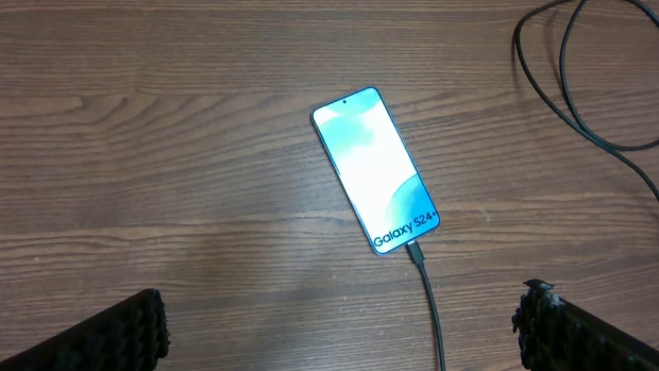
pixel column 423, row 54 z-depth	375 mm
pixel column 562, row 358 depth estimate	77 mm
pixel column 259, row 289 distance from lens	322 mm
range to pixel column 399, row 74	368 mm
